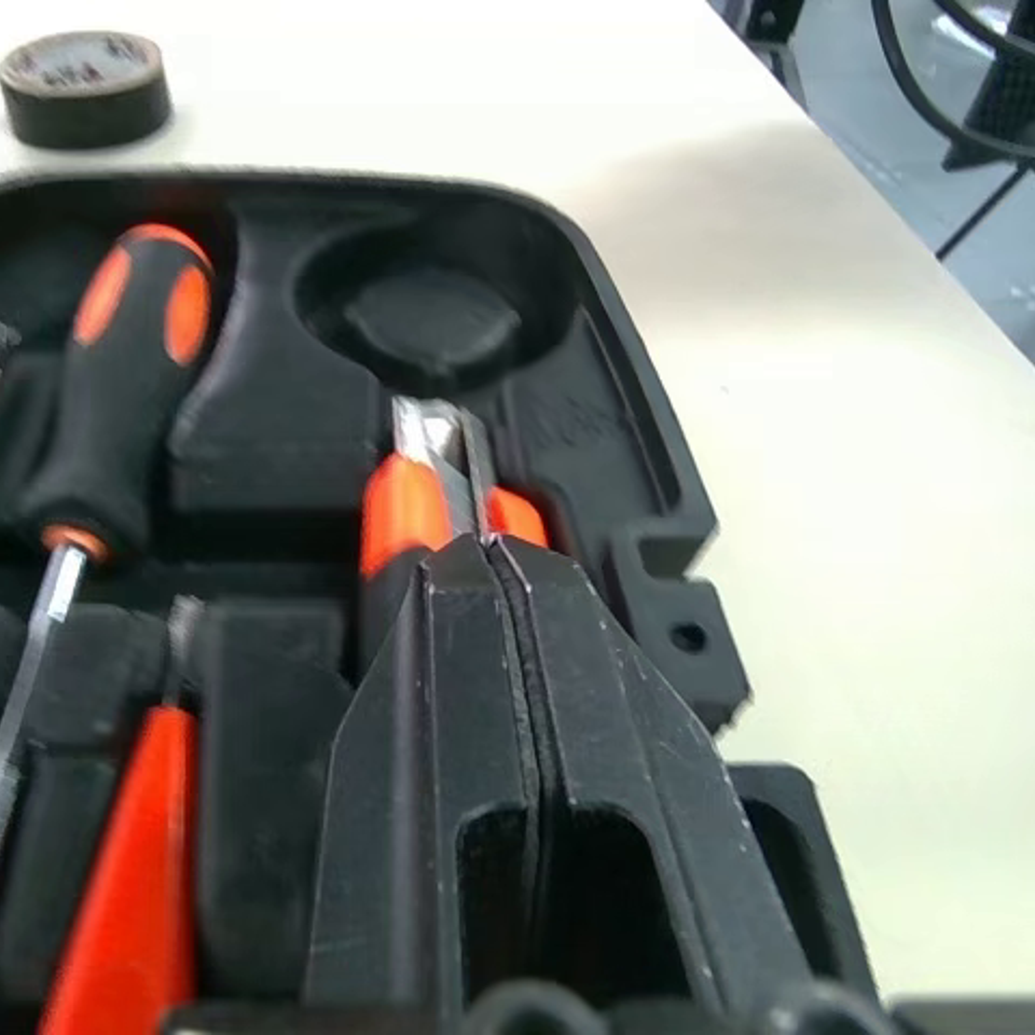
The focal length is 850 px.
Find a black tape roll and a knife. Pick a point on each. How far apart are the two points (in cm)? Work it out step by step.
Black tape roll: pixel (87, 89), depth: about 24.8 cm
Knife: pixel (412, 492), depth: about 12.4 cm
Gap across the image: about 15.8 cm
Depth gap = 24.8 - 12.4 = 12.4 cm
Distance = sqrt(gap across the image^2 + depth gap^2) = sqrt(15.8^2 + 12.4^2) = 20.1 cm
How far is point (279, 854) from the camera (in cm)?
9.8
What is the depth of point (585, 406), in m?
0.151
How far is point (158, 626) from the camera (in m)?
0.117
